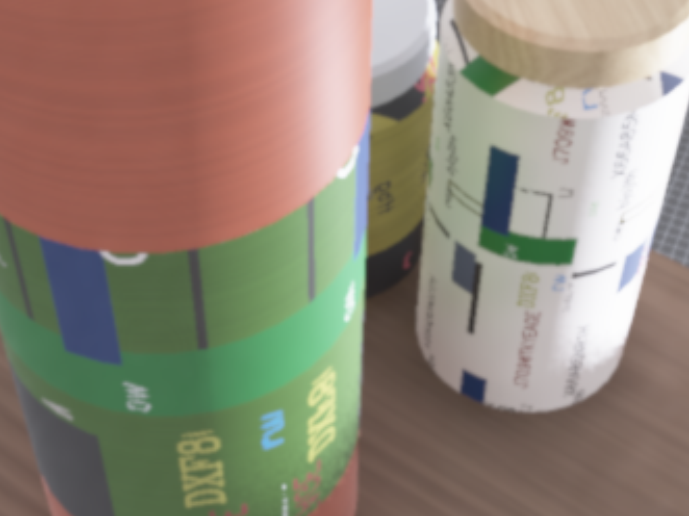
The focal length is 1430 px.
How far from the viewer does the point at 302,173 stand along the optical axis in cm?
26.9

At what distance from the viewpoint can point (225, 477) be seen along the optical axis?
32.8 centimetres

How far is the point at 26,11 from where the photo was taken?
225 millimetres

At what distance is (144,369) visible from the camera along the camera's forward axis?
0.294m

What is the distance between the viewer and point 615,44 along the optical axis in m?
0.325

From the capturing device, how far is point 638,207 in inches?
14.54
